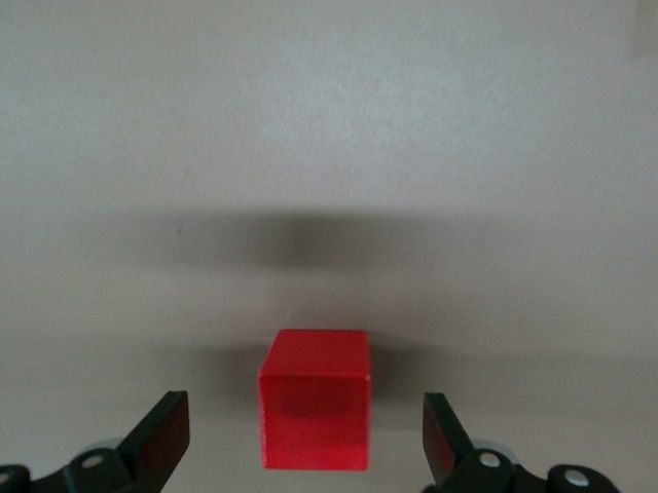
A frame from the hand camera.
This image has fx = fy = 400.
### The red block near x=314, y=399: how far in front of the fingers, along the direction the hand points (mm)? Leave out the unit.
7

